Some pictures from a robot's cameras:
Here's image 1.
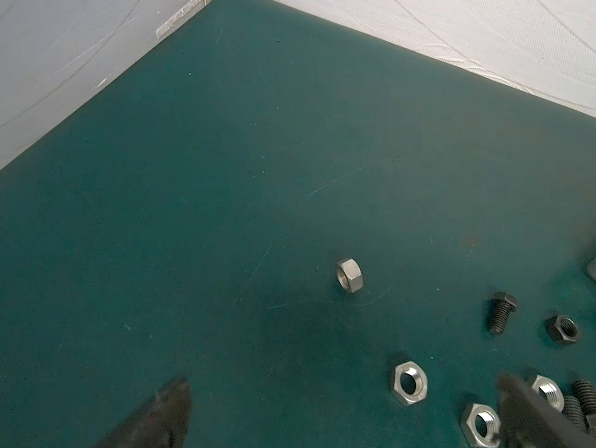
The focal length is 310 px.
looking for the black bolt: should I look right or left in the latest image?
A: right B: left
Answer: A: right
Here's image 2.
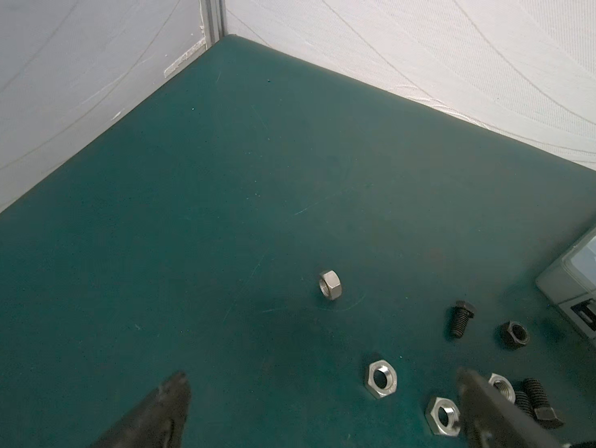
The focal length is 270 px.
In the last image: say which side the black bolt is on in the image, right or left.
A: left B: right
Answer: B: right
